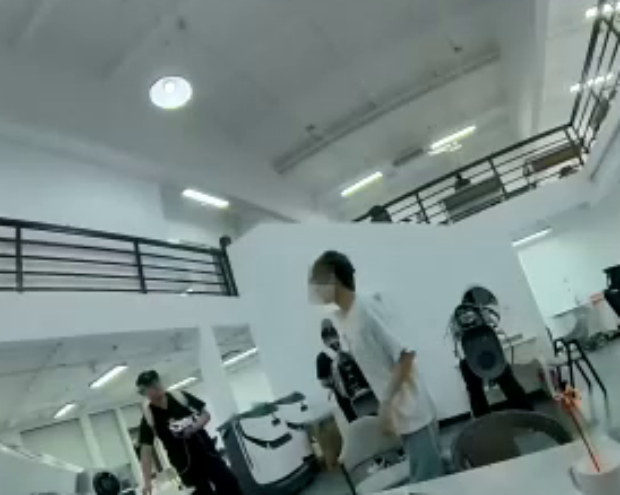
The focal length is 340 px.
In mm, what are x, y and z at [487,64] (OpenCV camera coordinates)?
(3256, -3838, 6080)

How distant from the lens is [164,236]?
5.13 m

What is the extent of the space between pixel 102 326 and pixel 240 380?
2700 mm

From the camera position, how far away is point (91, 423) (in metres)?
5.57

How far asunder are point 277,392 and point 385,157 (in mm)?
6178

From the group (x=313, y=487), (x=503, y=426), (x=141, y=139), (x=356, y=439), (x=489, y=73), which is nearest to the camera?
(x=503, y=426)

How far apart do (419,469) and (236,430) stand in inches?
94.97

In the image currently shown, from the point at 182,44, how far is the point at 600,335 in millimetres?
7736

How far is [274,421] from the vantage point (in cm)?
361.3

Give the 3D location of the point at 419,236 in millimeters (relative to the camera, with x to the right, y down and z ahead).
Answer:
(1326, -171, 4100)

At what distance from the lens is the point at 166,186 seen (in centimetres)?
614.7

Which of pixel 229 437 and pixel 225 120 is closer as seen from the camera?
pixel 229 437

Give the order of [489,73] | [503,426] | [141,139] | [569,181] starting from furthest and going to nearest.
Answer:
[489,73] → [141,139] → [569,181] → [503,426]

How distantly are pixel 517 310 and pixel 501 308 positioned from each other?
0.18 metres

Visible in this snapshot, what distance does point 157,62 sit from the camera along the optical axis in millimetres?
4961

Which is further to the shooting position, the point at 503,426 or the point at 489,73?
the point at 489,73

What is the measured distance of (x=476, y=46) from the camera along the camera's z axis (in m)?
5.71

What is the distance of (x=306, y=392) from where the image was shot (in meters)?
4.39

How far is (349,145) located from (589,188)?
5.03 metres

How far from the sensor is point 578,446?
541 mm

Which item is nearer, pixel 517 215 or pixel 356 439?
pixel 356 439

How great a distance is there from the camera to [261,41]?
16.996ft

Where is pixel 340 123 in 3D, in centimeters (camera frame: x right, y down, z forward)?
(55.8, -259.0, 720.1)
